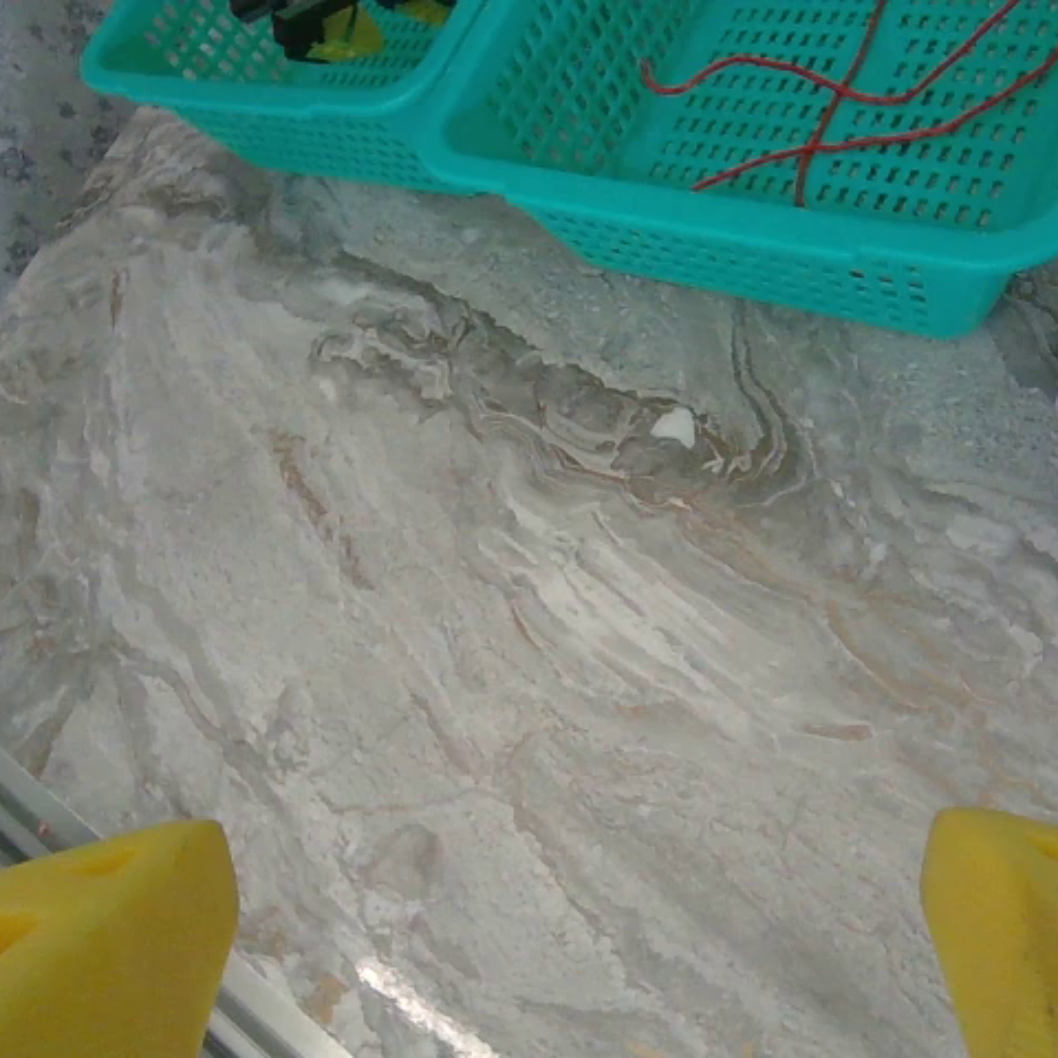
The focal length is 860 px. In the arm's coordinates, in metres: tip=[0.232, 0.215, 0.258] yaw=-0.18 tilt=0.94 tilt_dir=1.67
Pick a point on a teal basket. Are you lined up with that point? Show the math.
Teal basket: at (911, 236)
Going straight down, the gripper lands at: (820, 909)
Error right in the picture ≈ 0.064 m
Error up in the picture ≈ 0.184 m
Picture right, in the arm's axes = (cos(yaw), sin(yaw)) = (cos(-0.18), sin(-0.18)) = (0.984, -0.179)
Picture up, in the arm's axes = (-sin(yaw), cos(yaw)) = (0.179, 0.984)
Move = error right × picture right + error up × picture up = 0.064 × (0.984, -0.179) + 0.184 × (0.179, 0.984) = (0.096, 0.170) m
Goal = tip + move = (0.232, 0.215) + (0.096, 0.170) = (0.328, 0.385) m
Length of the move = √(0.096² + 0.170²) = 0.195 m
Lined up (within 0.02 m)? 0.195 ≥ 0.02, so no
